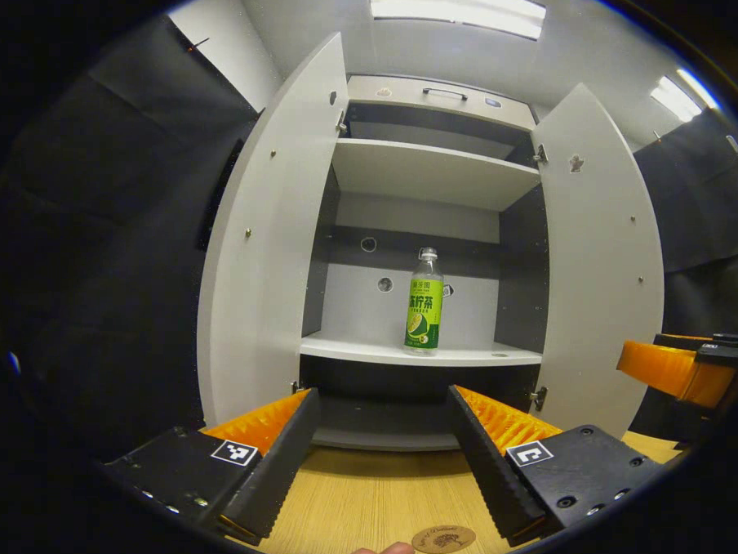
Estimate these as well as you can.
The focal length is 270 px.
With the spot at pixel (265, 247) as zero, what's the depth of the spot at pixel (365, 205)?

17.8 inches

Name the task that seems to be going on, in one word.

Grasping

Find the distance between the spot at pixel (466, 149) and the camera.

24.2 inches

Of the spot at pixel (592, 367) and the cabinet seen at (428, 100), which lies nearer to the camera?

the spot at pixel (592, 367)

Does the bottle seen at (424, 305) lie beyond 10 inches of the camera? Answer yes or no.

yes

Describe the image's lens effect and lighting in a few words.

Fisheye distortion, dark corners, bright ceiling lights.

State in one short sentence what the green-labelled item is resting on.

The bottle is standing on a shelf inside the open cabinet.

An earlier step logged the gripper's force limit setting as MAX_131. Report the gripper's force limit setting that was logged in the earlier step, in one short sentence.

The gripper's force limit setting was logged as MAX_131.

